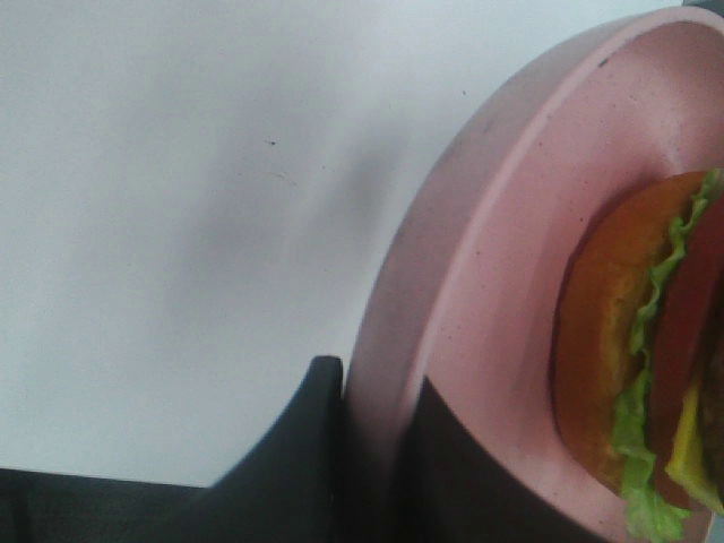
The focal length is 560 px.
How far off is the spot at 111,434 from whoever took this picture? -> 0.213 meters
Please compute the straight-line distance between the spot at 156,58 and the spot at 492,368. -> 0.159 meters
Tell me which of the spot at 156,58 and the spot at 377,39 sits nearer to the lens. -> The spot at 156,58
How much farther from the viewer is the spot at 154,59 than the spot at 492,368? -> 0.061 meters
what depth is the spot at 668,347 at -> 0.138 meters
what depth is the spot at 556,68 at -> 0.100 meters
what is distance between the spot at 556,68 and the spot at 377,39 -> 0.169 meters
Tell me the distance between the spot at 111,434 and the spot at 154,59. -> 0.139 meters
